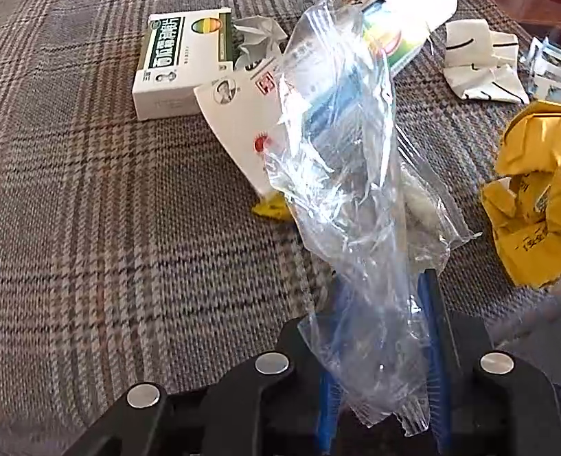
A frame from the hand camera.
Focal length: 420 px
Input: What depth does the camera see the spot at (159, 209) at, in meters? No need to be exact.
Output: 0.23 m.
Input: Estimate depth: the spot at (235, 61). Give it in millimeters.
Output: 260 mm.
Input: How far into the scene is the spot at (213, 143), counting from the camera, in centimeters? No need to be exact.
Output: 25 cm.
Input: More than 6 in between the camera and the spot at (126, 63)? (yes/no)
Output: Yes.
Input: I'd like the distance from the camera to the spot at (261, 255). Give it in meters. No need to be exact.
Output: 0.21 m.
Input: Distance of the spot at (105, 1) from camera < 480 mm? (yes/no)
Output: Yes.
